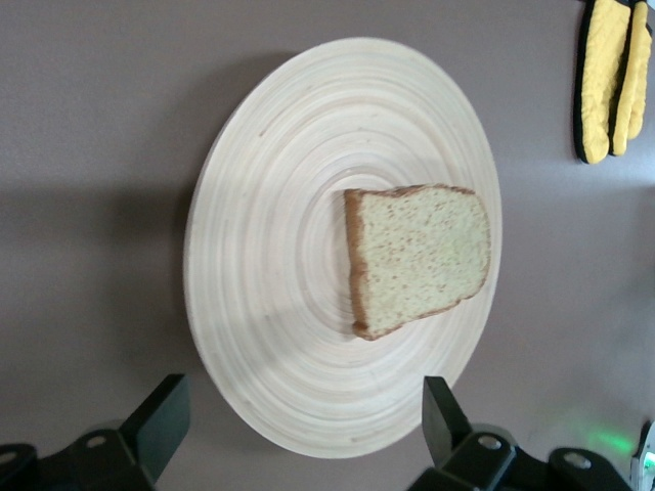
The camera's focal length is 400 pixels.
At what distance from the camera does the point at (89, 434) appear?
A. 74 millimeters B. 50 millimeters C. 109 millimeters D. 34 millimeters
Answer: C
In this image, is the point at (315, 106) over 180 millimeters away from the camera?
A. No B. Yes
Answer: B
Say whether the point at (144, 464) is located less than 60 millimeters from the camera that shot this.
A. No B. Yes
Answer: A
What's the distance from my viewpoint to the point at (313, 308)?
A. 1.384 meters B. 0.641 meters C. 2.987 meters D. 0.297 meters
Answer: D
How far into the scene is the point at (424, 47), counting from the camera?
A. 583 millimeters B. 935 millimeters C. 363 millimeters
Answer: C
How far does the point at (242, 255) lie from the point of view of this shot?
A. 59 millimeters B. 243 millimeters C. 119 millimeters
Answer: B
